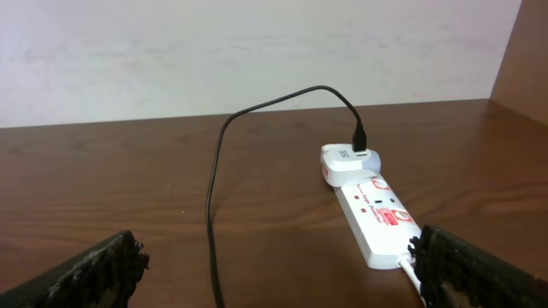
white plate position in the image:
not in this picture
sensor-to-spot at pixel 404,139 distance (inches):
19
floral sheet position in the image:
not found
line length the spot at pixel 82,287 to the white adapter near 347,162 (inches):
12
